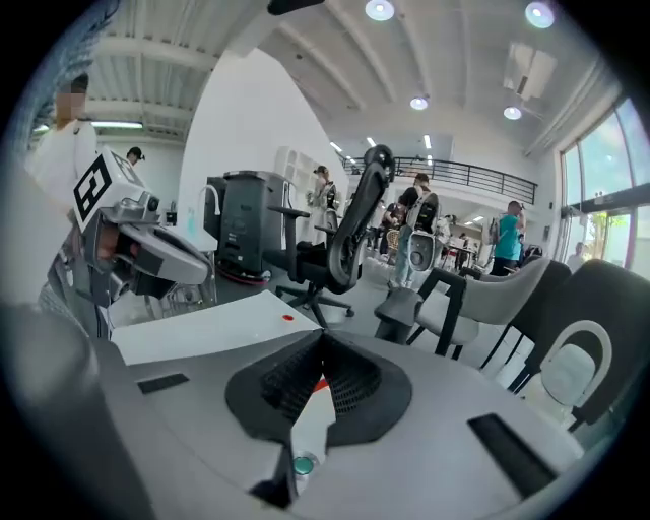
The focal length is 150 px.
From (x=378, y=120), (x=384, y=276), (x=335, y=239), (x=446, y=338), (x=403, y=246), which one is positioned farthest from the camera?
(x=378, y=120)

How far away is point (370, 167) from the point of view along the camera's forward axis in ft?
1.918

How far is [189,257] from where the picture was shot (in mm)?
117

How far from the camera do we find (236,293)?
117.2cm

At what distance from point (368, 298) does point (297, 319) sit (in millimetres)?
1326

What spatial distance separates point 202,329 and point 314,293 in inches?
30.57

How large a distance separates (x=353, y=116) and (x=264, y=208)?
6.470 m

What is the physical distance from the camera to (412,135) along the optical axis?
14.169 ft

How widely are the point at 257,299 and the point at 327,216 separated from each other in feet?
7.470

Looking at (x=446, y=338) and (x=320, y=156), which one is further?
(x=320, y=156)

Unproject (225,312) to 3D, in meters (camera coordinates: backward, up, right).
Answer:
(-0.323, -0.137, -0.243)

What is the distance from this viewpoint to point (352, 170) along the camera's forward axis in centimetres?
586.8

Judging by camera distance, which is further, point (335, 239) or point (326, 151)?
point (326, 151)

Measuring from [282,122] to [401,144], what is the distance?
4.793m

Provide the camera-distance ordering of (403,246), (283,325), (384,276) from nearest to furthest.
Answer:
(283,325)
(403,246)
(384,276)

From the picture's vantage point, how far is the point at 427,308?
49.5 centimetres

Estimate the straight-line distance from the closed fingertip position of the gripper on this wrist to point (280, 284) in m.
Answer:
1.434

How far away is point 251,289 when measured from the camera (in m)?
1.274

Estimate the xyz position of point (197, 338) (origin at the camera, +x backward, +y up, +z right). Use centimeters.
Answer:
(-22.8, -16.3, -25.3)

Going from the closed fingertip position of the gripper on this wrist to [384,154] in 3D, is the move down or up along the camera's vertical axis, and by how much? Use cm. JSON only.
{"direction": "up", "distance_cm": 58.5}

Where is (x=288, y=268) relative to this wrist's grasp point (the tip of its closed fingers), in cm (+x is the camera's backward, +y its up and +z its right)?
(-68.3, -1.3, -18.6)

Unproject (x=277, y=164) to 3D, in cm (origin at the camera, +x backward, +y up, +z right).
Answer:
(-244.5, 165.6, -86.1)

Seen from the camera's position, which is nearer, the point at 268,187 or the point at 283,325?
the point at 283,325

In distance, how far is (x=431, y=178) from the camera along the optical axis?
4.139 metres

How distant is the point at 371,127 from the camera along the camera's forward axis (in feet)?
15.840

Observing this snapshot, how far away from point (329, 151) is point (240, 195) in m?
3.050

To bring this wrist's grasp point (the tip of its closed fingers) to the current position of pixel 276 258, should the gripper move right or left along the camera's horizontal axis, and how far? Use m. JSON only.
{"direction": "left", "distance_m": 0.281}
